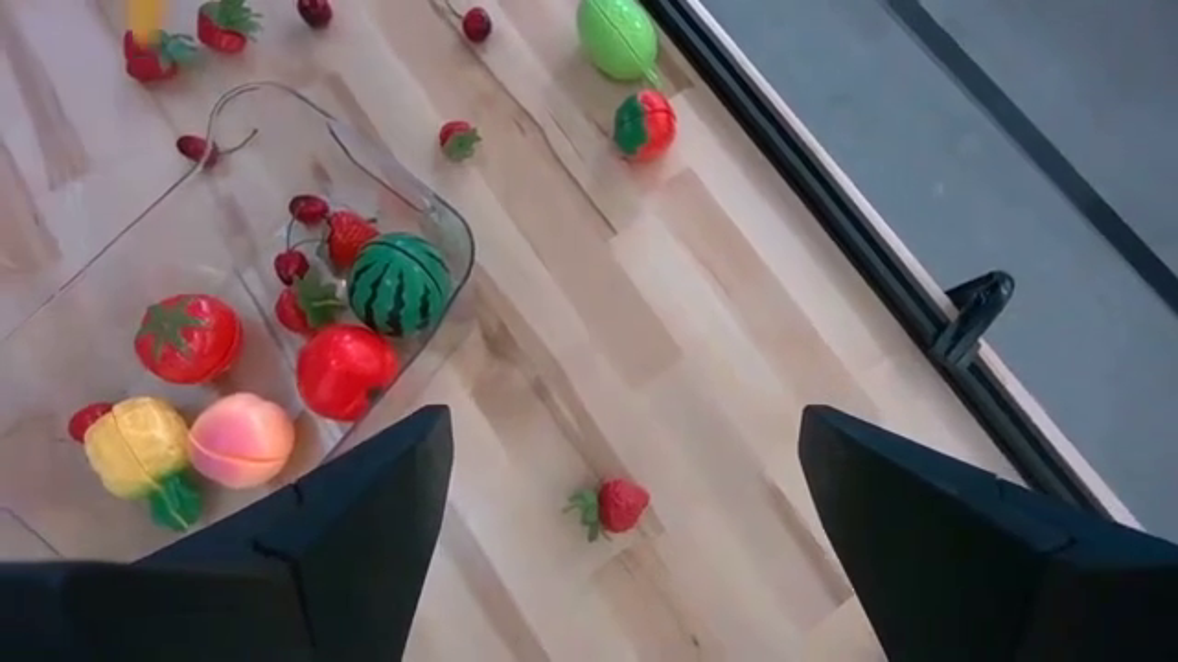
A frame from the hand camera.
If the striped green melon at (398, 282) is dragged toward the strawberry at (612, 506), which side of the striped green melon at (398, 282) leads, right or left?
right
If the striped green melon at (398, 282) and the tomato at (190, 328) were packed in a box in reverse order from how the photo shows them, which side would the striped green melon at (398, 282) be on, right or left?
left
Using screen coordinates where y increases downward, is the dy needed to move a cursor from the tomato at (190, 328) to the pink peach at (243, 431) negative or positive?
positive
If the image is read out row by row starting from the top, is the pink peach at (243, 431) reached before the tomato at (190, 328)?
no
